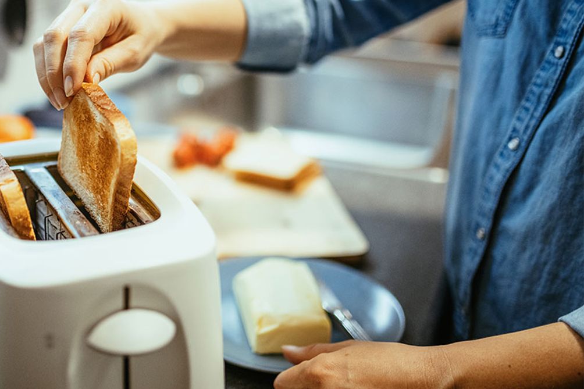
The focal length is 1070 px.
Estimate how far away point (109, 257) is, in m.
0.76
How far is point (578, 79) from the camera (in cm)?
94.7
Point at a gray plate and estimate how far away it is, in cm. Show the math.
Pixel: (341, 284)
Edges: (223, 320), (397, 301)
Span in pixels = √((397 - 223)² + (320 - 301)²) = 175 px
Actual span ≈ 17.6 cm
Depth = focal length × actual span / span in pixels = 1070 × 17.6 / 175 = 107.6 cm
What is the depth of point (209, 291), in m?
0.80
